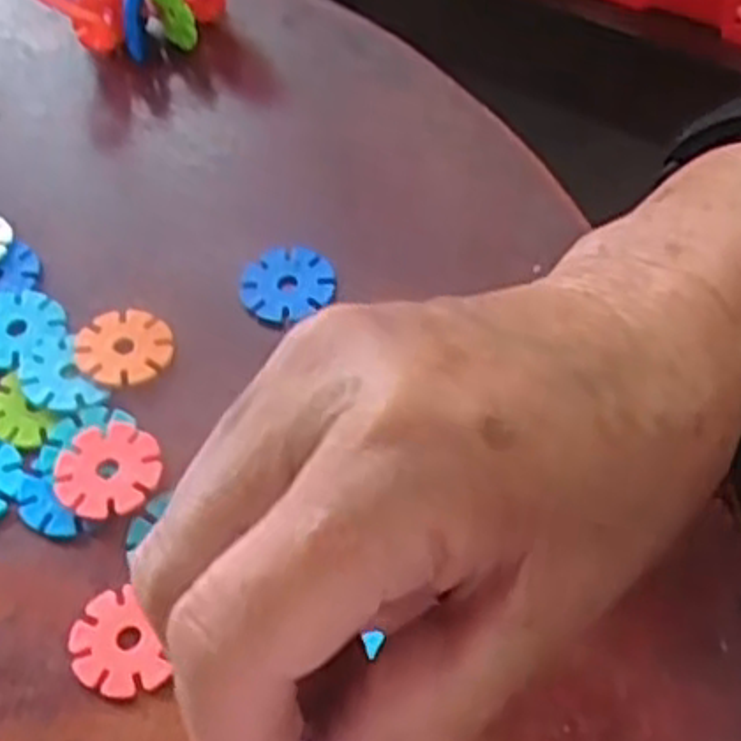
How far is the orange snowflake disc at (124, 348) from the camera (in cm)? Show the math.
Edge pixels: (73, 348), (175, 348)
Real size ≈ 3.3 cm
Size in the image = 175 - 73 = 102 px
Focal length ≈ 1110 px
Depth = focal length × real size / size in the image = 1110 × 3.3 / 102 = 35.9 cm
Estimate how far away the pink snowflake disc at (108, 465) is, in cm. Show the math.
Edge pixels: (53, 471), (163, 470)
Real size ≈ 3.3 cm
Size in the image = √((163 - 53)² + (471 - 470)²) = 110 px
Depth = focal length × real size / size in the image = 1110 × 3.3 / 110 = 33.3 cm
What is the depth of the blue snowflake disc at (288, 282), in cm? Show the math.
Edge pixels: (238, 286), (337, 286)
Real size ≈ 3.4 cm
Size in the image = 337 - 238 = 99 px
Depth = focal length × real size / size in the image = 1110 × 3.4 / 99 = 38.1 cm
